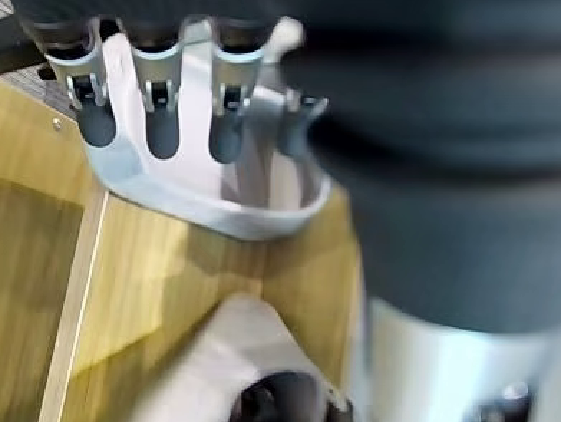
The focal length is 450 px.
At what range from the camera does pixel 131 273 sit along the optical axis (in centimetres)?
20.7

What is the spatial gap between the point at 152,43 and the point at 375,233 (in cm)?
8.9

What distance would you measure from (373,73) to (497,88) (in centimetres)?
1.2

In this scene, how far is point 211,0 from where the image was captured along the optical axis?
0.06m

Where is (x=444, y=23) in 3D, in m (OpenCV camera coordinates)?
(0.016, -0.018, 0.046)

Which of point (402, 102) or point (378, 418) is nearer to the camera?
point (402, 102)

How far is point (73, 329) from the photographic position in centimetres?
18.8

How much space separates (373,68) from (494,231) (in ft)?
0.08

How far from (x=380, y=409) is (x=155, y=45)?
0.11 metres

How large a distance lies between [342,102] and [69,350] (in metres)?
0.18

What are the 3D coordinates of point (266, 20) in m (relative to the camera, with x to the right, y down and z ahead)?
(-0.002, -0.029, 0.069)

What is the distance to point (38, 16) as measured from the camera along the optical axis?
0.07 m

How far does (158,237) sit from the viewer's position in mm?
220

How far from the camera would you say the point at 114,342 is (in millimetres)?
202

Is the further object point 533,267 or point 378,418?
point 378,418

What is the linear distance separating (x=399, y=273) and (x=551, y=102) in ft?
0.09

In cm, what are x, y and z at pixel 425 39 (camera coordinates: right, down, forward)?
(1.4, -1.7, 4.7)

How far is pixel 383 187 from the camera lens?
0.06 m

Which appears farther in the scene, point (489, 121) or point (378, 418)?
point (378, 418)

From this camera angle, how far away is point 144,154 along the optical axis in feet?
0.58

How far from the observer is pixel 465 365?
73mm
